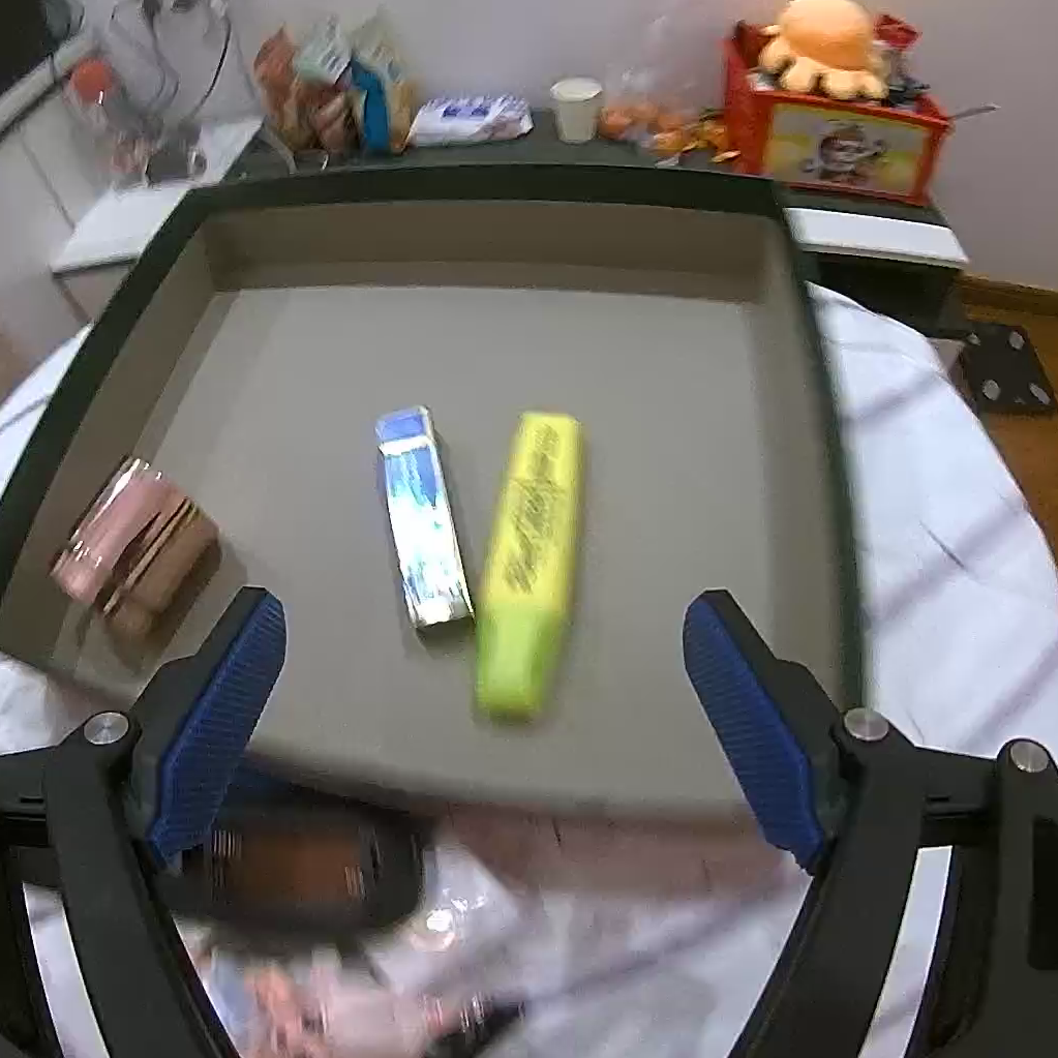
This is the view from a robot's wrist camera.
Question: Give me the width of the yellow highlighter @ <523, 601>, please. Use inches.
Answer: Best guess: 1.1 inches.

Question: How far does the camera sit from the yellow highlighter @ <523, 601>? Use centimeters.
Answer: I'd say 18.8 centimeters.

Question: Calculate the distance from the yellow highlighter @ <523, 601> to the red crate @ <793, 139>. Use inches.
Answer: I get 33.7 inches.

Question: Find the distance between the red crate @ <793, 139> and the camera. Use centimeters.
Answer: It's about 75.9 centimeters away.

